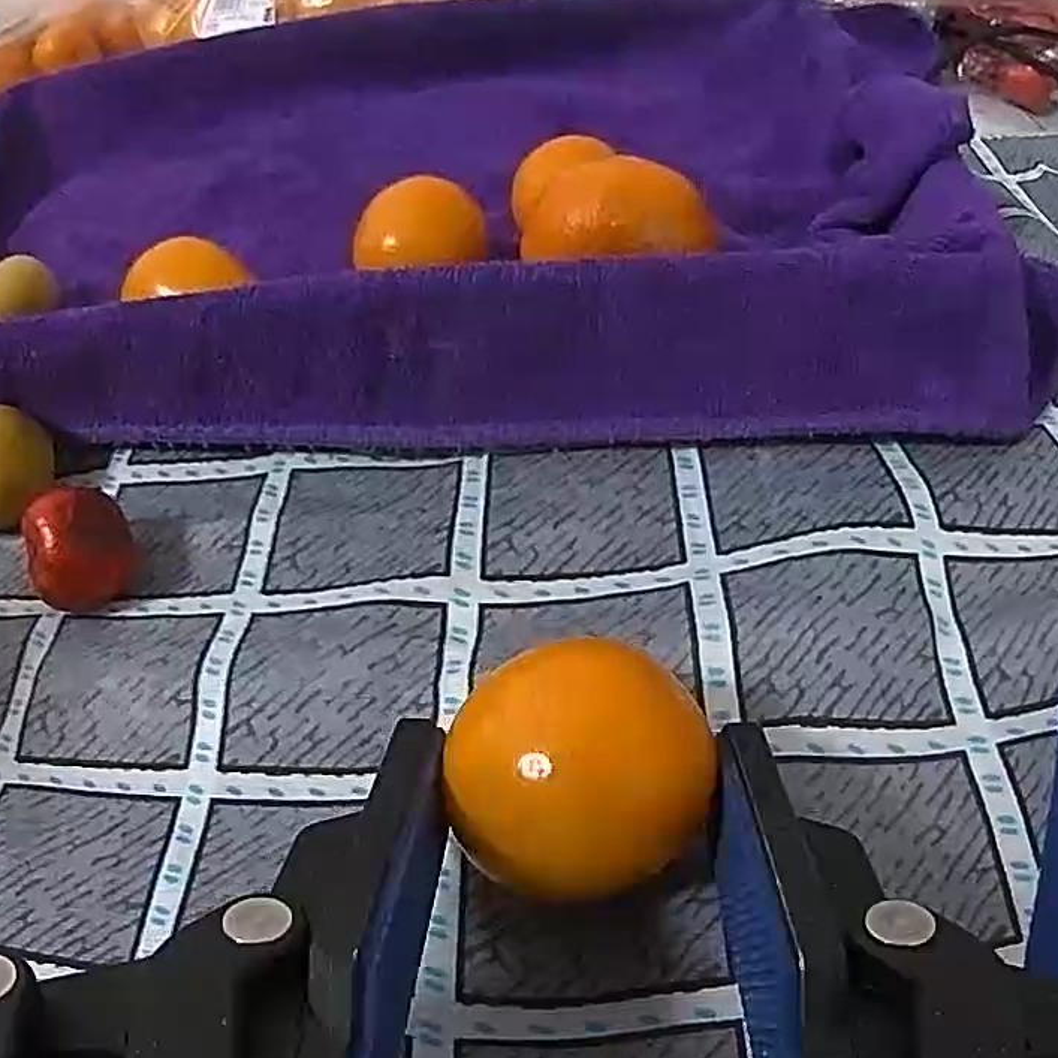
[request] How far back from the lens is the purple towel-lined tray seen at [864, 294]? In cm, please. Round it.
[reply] 17
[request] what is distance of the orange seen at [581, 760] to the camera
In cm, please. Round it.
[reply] 10
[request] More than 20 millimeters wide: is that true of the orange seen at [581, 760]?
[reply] yes
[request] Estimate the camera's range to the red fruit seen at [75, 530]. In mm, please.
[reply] 154
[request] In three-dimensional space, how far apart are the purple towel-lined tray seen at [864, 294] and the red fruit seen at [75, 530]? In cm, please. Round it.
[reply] 16
